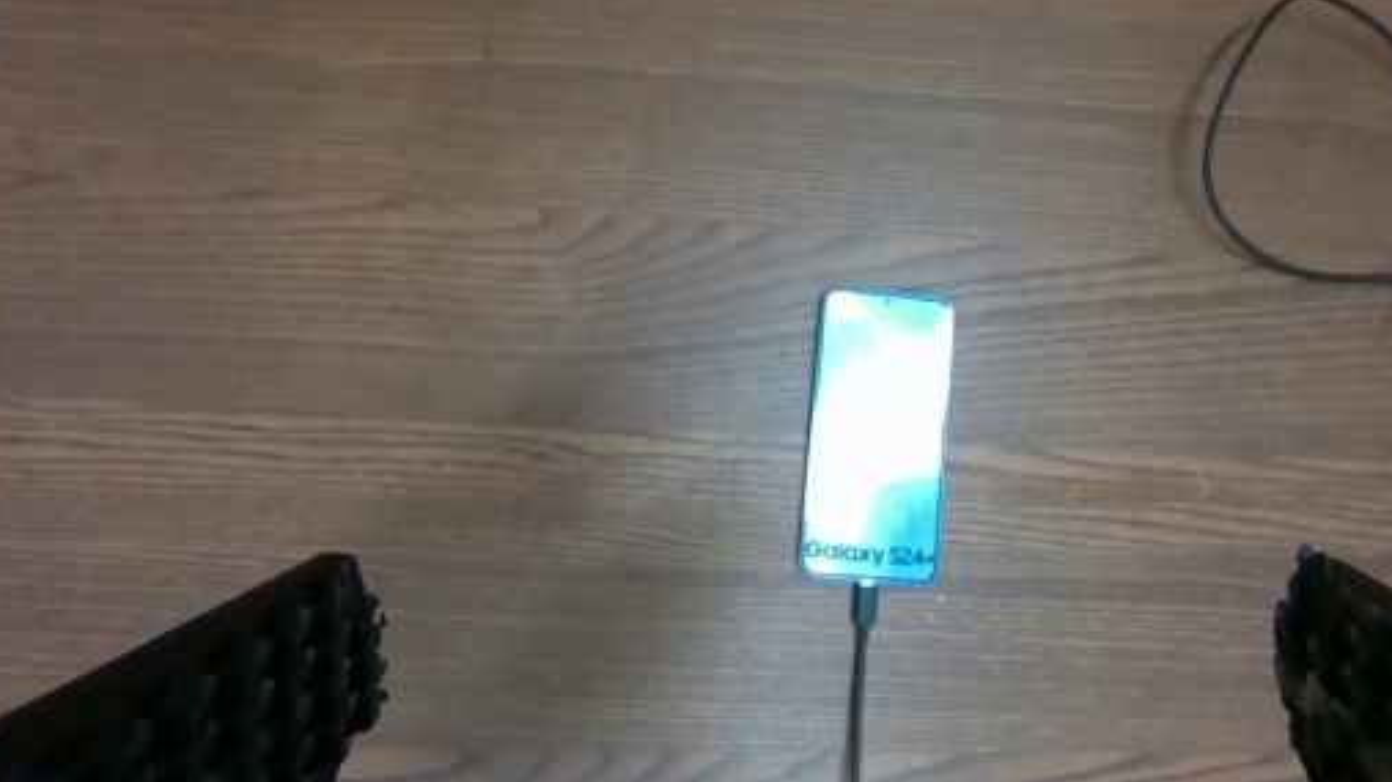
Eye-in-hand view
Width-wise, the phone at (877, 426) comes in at 3 inches.
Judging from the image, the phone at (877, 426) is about 6 inches long.
